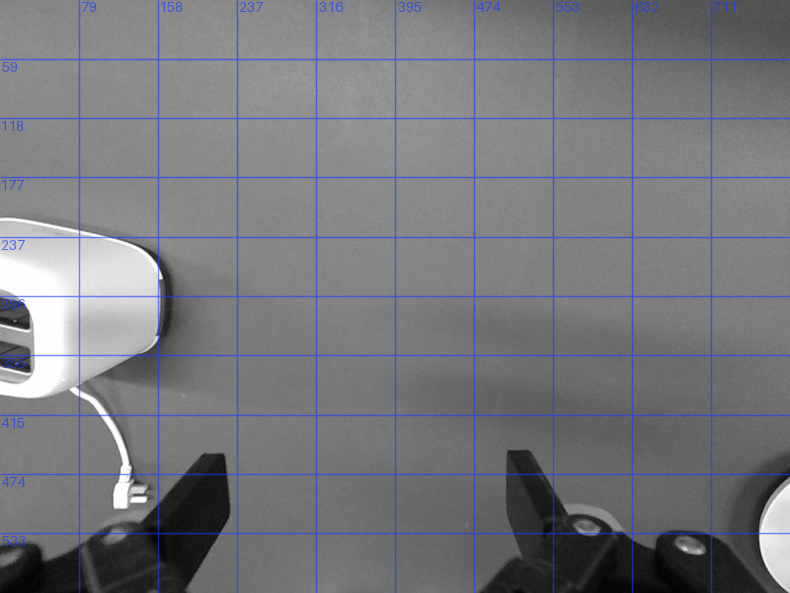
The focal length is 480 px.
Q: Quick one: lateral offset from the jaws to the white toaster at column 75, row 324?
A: 0.283m left
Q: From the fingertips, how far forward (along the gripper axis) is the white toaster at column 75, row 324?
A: 0.268m
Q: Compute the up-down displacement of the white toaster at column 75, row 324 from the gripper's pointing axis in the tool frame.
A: 0.018m up
